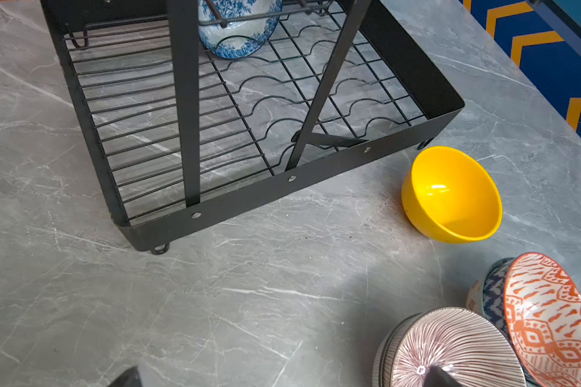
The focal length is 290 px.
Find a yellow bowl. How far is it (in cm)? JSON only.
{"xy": [451, 201], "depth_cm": 36.6}
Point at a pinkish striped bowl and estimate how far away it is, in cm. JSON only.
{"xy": [446, 338], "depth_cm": 26.3}
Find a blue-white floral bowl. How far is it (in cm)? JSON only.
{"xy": [233, 42], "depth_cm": 39.6}
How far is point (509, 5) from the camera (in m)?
0.60
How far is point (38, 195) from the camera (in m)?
0.28
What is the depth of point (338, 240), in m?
0.33
